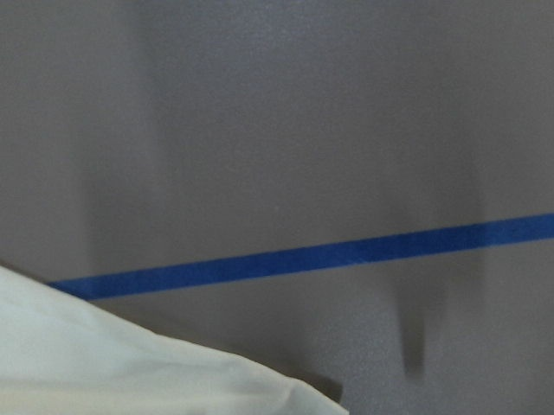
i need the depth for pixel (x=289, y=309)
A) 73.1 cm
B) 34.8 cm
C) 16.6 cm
C)
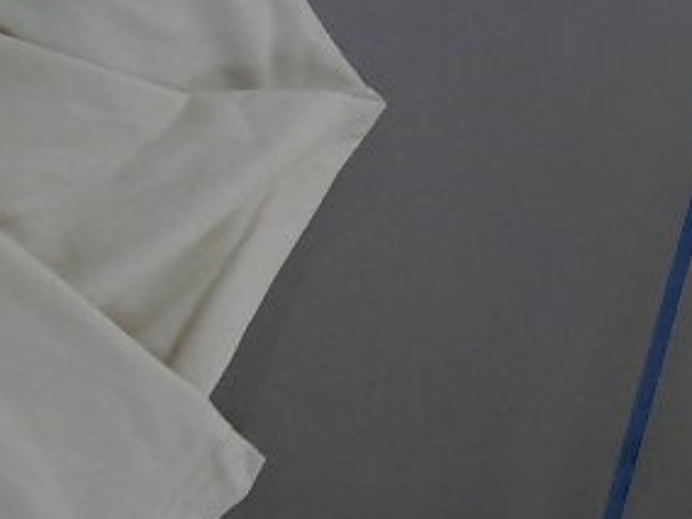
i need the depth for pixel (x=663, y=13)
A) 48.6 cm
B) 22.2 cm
A)
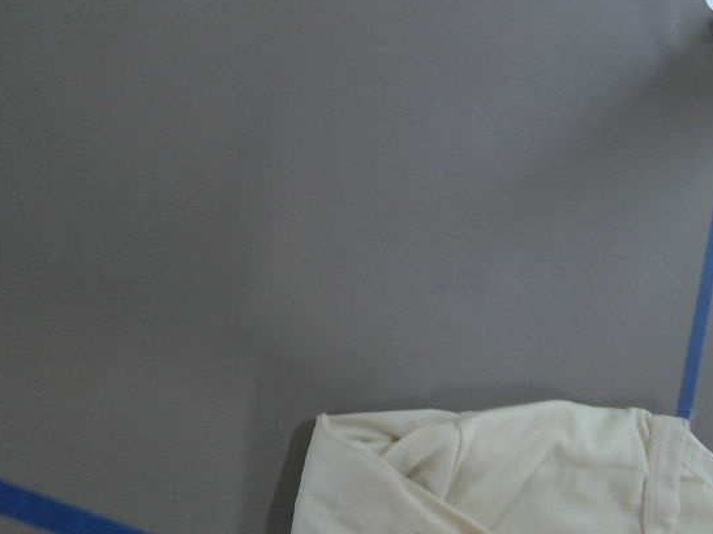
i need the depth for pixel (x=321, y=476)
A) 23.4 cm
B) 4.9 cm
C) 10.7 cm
A)
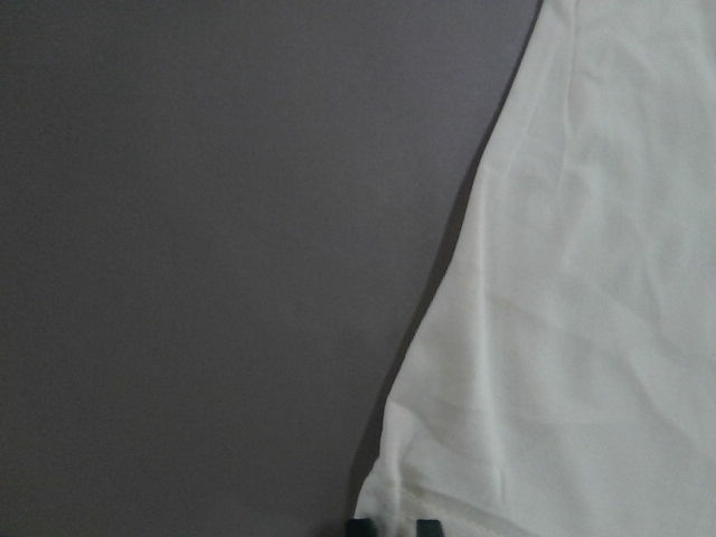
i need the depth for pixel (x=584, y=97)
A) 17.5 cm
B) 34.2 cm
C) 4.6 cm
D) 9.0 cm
A)
